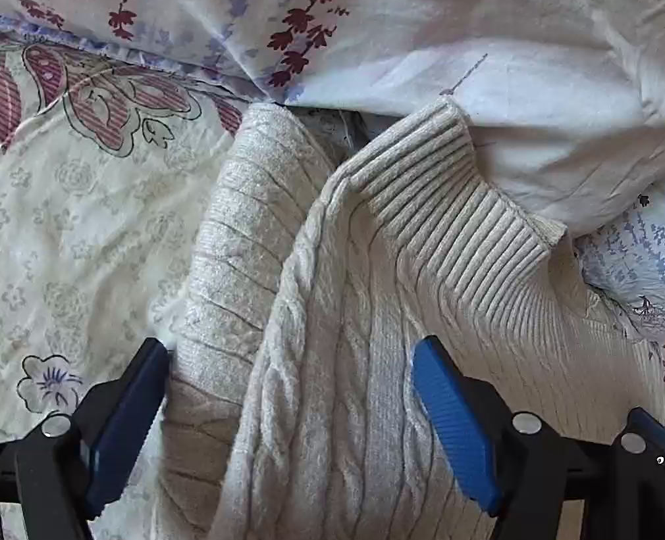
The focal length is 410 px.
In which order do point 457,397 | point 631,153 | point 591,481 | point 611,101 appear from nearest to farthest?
point 591,481 → point 457,397 → point 611,101 → point 631,153

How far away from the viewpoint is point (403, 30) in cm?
11.1

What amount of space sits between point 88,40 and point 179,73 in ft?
0.135

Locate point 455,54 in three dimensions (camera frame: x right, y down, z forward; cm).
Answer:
(4.2, -7.0, 11.6)

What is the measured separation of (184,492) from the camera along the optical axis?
88mm

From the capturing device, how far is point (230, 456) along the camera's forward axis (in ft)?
0.293

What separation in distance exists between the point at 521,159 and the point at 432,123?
50 millimetres

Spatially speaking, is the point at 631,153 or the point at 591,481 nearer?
the point at 591,481

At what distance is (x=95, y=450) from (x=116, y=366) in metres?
0.045

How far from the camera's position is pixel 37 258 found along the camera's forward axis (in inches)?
3.80

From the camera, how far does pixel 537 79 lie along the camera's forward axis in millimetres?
115

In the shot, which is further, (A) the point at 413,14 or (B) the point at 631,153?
(B) the point at 631,153

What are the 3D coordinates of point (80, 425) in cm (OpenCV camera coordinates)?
(-5.1, 3.4, 6.8)

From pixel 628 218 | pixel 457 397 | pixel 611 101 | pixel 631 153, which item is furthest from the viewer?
pixel 628 218

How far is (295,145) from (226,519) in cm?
11.4

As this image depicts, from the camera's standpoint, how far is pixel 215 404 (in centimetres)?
9.9

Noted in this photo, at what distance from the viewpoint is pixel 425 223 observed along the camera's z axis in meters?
0.150

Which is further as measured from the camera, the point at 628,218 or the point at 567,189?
the point at 628,218

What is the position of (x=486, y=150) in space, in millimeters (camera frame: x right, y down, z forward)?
(64, -48, 153)

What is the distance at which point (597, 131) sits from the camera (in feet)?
0.414

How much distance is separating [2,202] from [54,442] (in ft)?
0.264

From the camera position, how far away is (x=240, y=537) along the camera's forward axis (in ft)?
0.255

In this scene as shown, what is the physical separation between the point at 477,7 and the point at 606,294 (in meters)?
0.344
